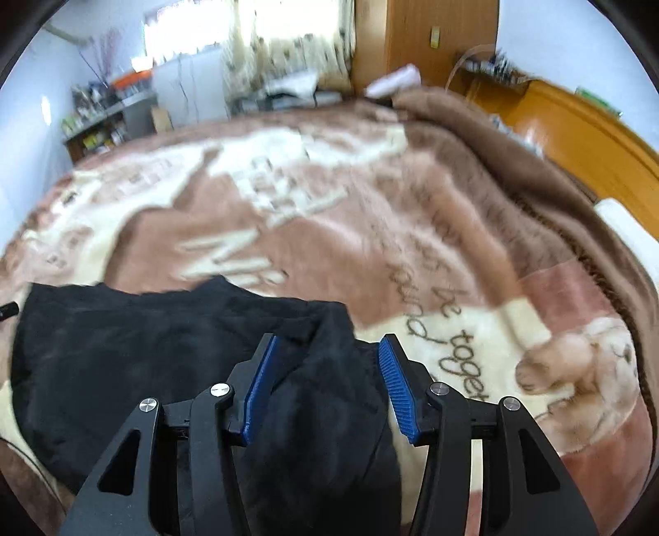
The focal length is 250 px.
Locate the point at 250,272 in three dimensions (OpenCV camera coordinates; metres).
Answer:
(-0.113, -0.006, 0.356)

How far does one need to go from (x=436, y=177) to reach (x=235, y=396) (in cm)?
47.5

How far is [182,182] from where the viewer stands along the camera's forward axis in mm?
539

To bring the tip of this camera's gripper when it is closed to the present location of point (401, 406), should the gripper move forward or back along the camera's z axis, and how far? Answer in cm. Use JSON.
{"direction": "back", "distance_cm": 5.0}

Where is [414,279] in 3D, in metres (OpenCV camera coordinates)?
(0.112, 0.003, 0.315)

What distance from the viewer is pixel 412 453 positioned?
19.5cm

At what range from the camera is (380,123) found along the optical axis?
68.9 cm

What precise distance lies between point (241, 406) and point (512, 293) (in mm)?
339

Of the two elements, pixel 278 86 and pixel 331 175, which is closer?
pixel 331 175

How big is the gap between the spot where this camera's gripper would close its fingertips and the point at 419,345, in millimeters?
178

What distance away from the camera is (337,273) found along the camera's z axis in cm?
34.2

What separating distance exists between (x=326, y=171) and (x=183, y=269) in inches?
14.49

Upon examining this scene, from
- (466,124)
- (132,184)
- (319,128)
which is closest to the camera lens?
(466,124)

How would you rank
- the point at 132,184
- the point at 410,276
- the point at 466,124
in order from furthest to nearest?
the point at 132,184 > the point at 466,124 > the point at 410,276

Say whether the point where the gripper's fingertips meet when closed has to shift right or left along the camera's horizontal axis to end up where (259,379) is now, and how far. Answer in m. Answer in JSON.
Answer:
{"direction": "left", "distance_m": 0.026}

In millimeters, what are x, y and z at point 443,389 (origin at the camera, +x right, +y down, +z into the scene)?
(39, 38, 73)

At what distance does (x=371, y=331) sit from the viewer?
28.5cm

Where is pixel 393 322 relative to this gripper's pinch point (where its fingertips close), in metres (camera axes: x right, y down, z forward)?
(0.074, 0.016, 0.153)

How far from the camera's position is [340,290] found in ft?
1.071

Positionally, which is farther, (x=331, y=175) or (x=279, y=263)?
(x=331, y=175)

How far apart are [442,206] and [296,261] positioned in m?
0.262

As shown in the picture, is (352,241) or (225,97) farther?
(225,97)

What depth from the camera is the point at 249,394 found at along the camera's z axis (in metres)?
0.074

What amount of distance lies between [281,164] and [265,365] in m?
0.575

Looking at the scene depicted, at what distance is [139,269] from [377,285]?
1.303 feet

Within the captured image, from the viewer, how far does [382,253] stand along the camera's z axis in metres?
0.341

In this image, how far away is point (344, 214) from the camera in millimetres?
423
